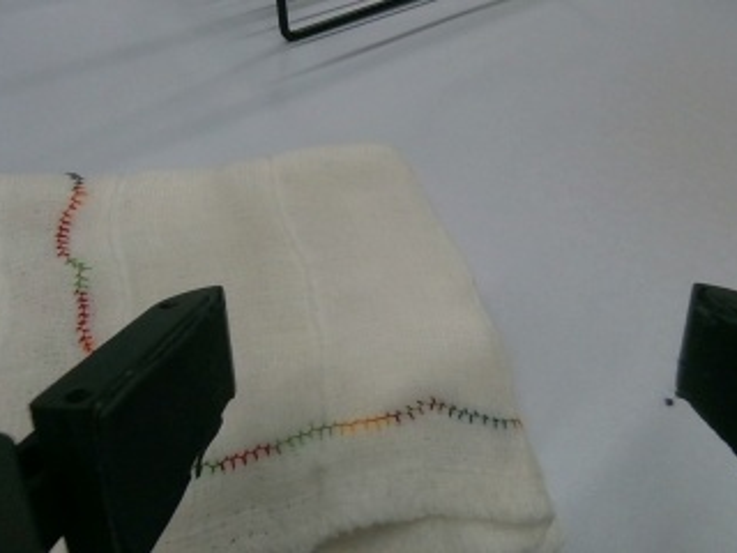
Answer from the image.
**If you stretched a string from the cloth located at x=259, y=335 straight to point x=302, y=408, how long would it be? I need it in inches. No need to be exact. Leave out the unit.**
1

**As seen in the photo, which lies farther from the camera: point x=252, y=231 or the cloth located at x=259, y=335?**
point x=252, y=231

**Let me know the depth of point x=302, y=408. I need it in inches. No need to be exact. Leave out the unit.**
5

**Find the depth of point x=86, y=326. I need it in inches. No need to be exact. Leave out the unit.**
6

**Between point x=355, y=250 and point x=86, y=326, what's the distance? I need it in inches. No need to be exact. Leave out the unit.**
3

